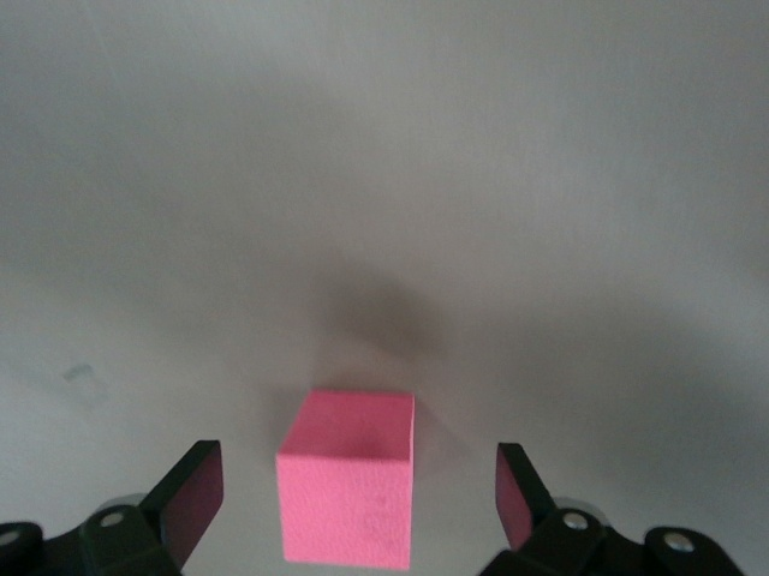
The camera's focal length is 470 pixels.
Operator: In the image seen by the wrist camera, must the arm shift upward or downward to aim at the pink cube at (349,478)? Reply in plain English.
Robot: Down from the camera's view.
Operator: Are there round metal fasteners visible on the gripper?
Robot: Yes, round metal fasteners are visible on it.
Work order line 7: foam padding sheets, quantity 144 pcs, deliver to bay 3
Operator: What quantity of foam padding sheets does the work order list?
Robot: 144 pcs
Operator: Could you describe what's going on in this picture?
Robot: A bright pink block sits on a plain greyish surface, between the two black fingers of a gripper. The fingers have dark pinkish inner faces and visible round metal fasteners. Soft shadows spread across the otherwise mostly empty surface.
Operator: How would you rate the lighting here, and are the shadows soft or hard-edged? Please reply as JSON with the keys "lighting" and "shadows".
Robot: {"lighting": "dim and uneven", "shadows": "mostly soft"}
